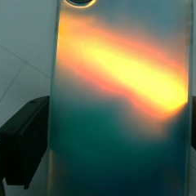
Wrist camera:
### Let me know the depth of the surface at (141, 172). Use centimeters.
The surface at (141, 172) appears at a camera distance of 8.2 centimetres.

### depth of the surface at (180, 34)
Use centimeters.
The camera sees the surface at (180, 34) at a depth of 8.7 centimetres.

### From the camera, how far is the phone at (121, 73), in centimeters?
The z-distance from the camera to the phone at (121, 73) is 8.6 centimetres.

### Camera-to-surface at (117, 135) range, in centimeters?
The depth of the surface at (117, 135) is 8.4 centimetres.

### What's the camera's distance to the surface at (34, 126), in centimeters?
The camera is separated from the surface at (34, 126) by 7.1 centimetres.

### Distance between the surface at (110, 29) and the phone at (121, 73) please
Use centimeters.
Measured point to point, the surface at (110, 29) and the phone at (121, 73) are 2.3 centimetres apart.

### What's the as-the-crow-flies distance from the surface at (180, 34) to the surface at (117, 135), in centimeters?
As the crow flies, the surface at (180, 34) to the surface at (117, 135) is 5.9 centimetres.

